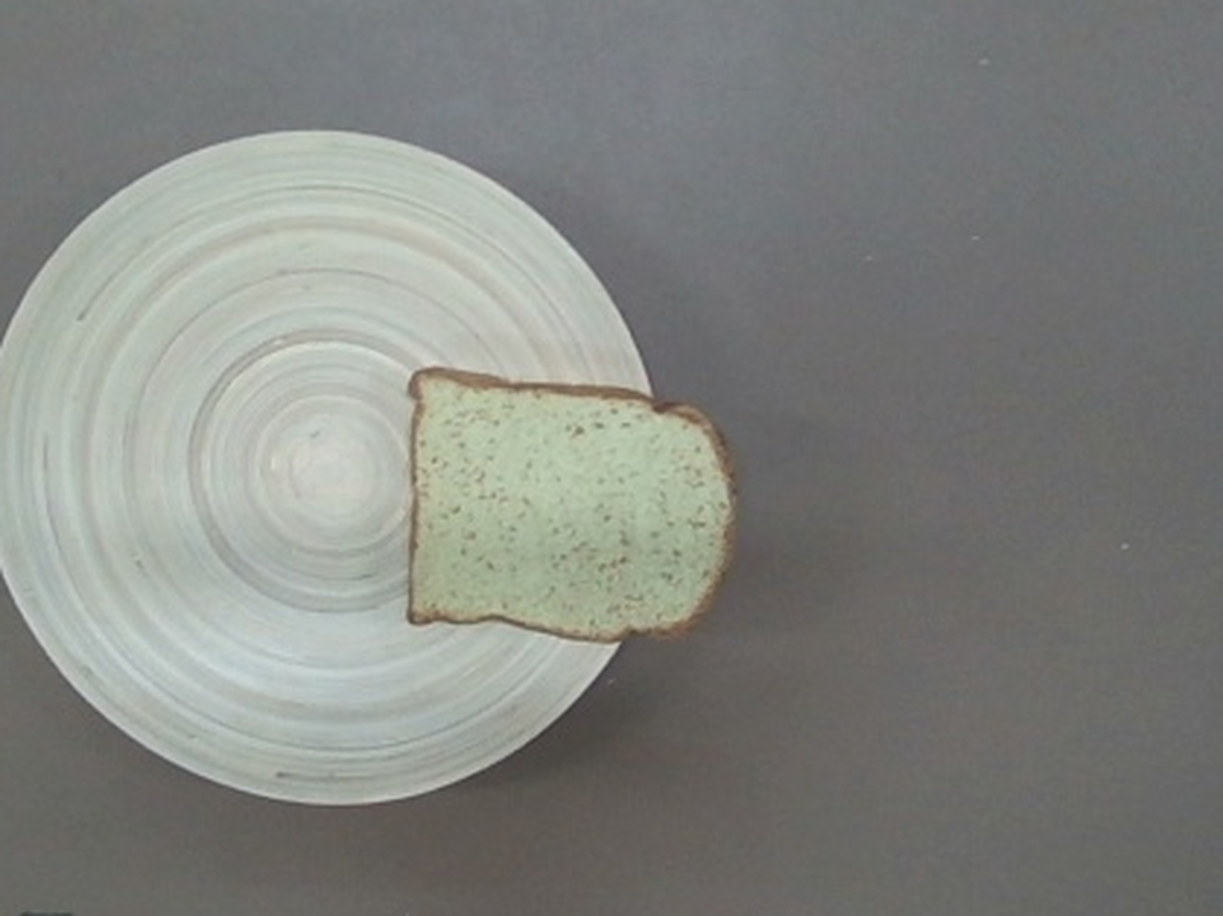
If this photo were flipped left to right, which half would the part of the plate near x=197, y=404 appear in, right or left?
Right
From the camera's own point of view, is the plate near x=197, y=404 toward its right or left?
Left
